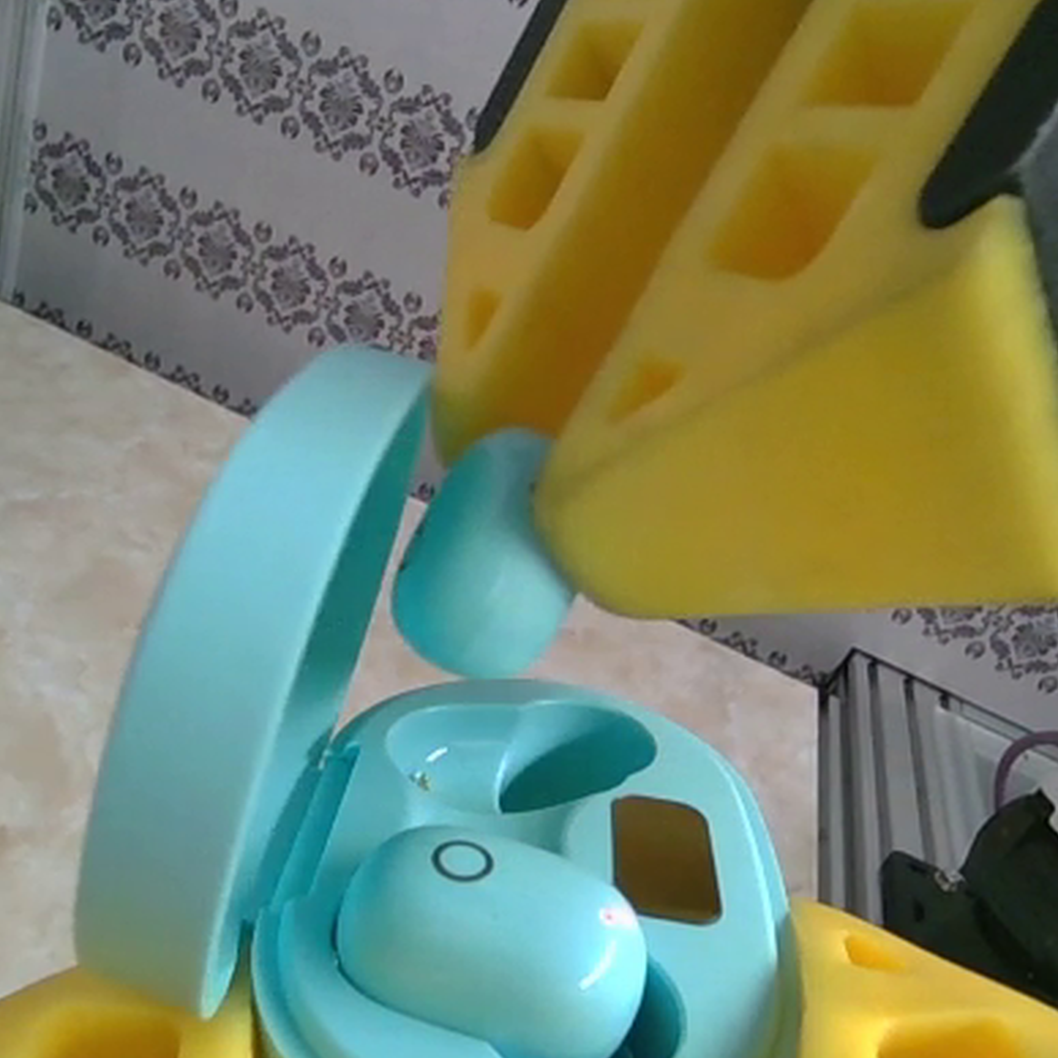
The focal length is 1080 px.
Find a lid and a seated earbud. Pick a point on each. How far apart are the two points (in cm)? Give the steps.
Lid: at (252, 636), depth ≈ 6.1 cm
Seated earbud: at (489, 939), depth ≈ 6.8 cm
Offset in the image plane ≈ 2.4 cm
Depth offset = 6.8 − 6.1 = 0.7 cm
Total distance = √(offset in the image plane² + depth offset²) = √(2.4² + 0.7²) = 2.5 cm
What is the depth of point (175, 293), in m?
0.80
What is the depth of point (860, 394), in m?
0.07
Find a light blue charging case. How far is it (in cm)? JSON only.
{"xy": [241, 813], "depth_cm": 6.2}
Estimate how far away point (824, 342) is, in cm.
6.6
